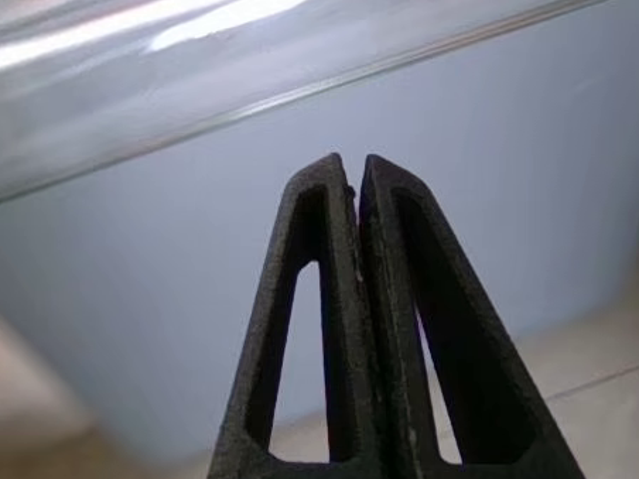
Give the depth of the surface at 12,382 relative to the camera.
100.2cm
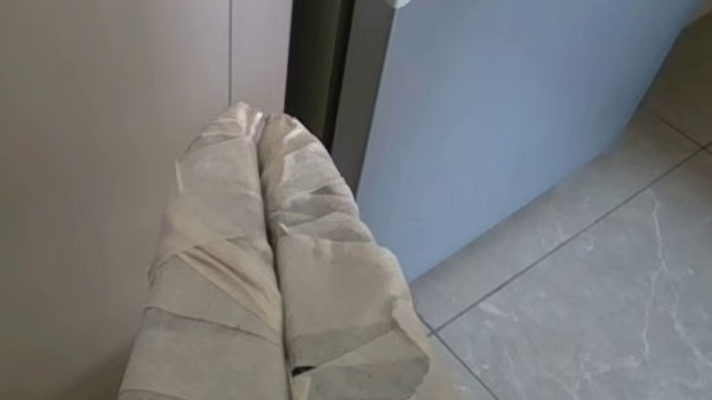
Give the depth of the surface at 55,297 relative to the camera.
76.9cm
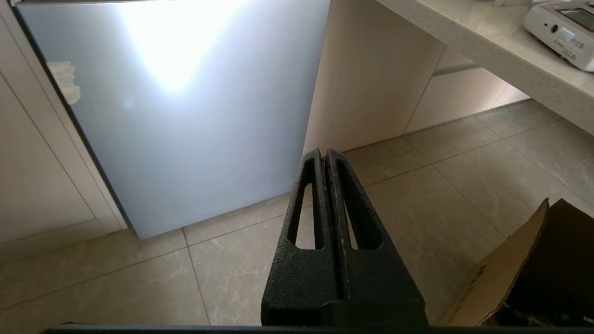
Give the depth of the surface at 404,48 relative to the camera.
109.5cm
